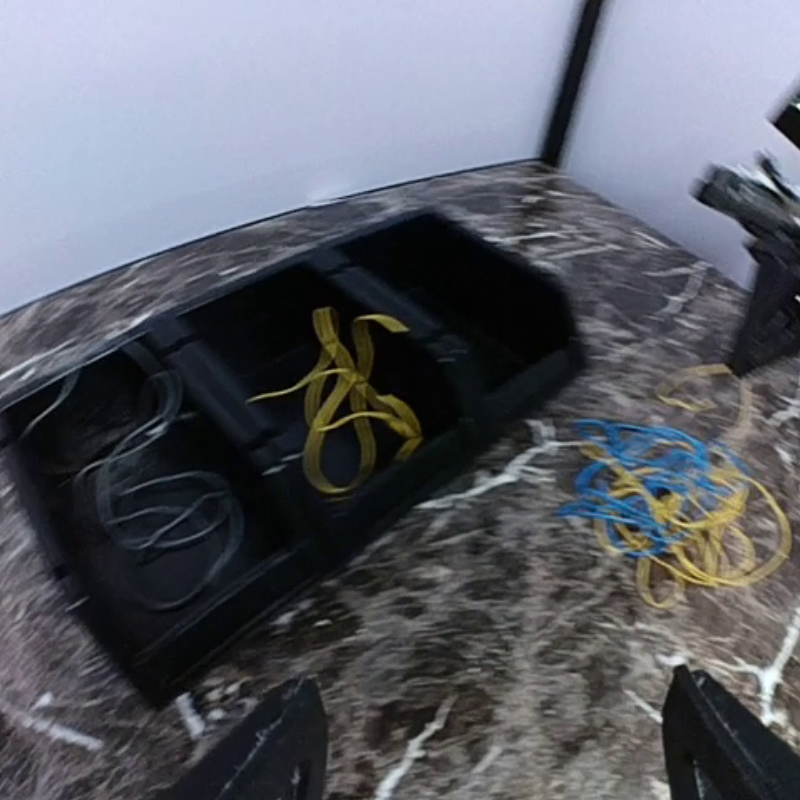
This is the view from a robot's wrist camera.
Moving forward 100 mm, would the gripper's fingertips stop short of the marble? Yes
Can you tell me if the marble is right or left of the black three-compartment tray seen at 171,502 in this shot? Right
In image coordinates, must the black three-compartment tray seen at 171,502 move up or down to reach the marble? Down
